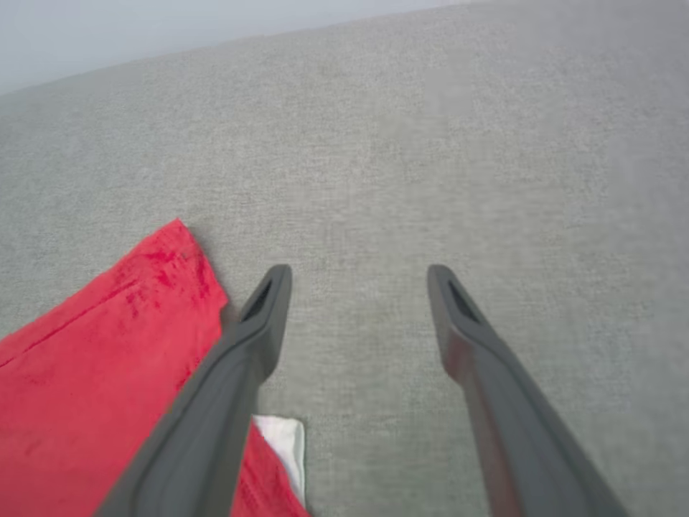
the surface at column 313, row 339 distance from lens (centimetres)	18.7
the garment @ column 111, row 338 z-depth (centimetres)	20.5
sensor-to-surface at column 2, row 297 distance (centimetres)	23.9
which nearer the surface at column 121, row 266 vs the surface at column 446, row 434	surface at column 446, row 434
measured depth of the surface at column 650, row 197 (centimetres)	19.1
the surface at column 375, row 253 z-depth (centimetres)	20.2
